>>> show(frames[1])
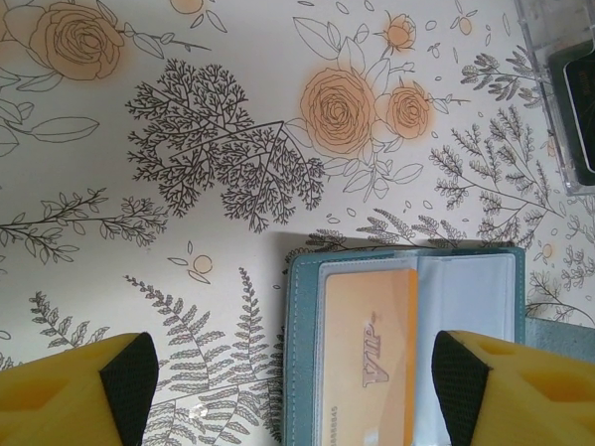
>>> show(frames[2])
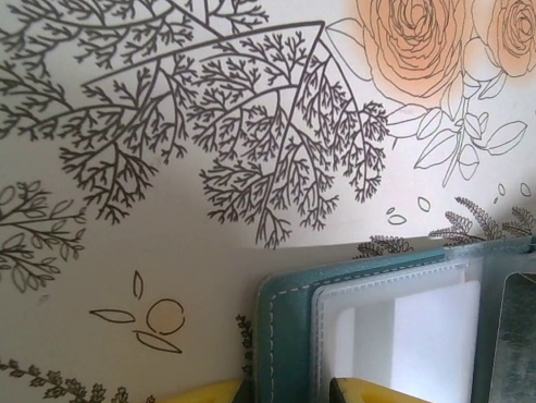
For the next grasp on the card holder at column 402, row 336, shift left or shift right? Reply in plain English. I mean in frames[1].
The card holder at column 402, row 336? right.
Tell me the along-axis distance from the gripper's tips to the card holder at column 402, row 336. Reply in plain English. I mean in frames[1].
Looks like 0.067 m.
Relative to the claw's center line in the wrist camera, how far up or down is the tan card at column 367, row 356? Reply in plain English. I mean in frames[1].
Moving 0.063 m down aligns it.
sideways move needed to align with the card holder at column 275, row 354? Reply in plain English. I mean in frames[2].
Around 0.003 m left.
